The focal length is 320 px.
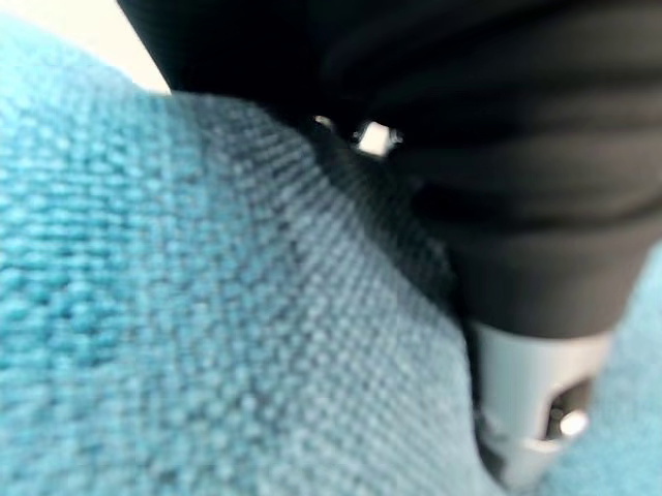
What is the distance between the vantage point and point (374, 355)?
0.208ft

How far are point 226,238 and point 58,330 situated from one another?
2.7 centimetres

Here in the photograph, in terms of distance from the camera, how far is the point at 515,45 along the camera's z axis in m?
0.043

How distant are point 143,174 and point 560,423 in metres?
0.102

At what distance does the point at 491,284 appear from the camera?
62mm

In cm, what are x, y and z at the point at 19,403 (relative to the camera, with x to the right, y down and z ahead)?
(-4.0, 1.7, 4.0)

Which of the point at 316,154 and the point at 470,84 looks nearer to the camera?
the point at 470,84

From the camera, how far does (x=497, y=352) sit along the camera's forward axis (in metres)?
0.069

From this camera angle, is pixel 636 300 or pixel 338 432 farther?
pixel 636 300

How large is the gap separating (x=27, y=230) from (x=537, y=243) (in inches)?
3.08

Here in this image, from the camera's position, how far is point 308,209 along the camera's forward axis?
0.069 meters

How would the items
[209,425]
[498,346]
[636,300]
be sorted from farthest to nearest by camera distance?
[636,300] → [498,346] → [209,425]

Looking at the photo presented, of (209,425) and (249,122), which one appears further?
(249,122)

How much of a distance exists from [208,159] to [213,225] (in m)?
0.015

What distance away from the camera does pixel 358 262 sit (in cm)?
6.9

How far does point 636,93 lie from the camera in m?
0.044

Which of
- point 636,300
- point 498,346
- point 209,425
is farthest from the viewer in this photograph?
point 636,300

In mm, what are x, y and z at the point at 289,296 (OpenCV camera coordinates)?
(-9, 5, 60)

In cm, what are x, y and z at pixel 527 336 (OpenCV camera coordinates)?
(3.7, 1.4, 6.4)

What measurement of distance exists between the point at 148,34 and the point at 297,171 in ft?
0.172

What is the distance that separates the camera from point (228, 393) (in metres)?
0.050

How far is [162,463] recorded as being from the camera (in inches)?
1.72

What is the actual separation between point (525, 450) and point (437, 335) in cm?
3.7
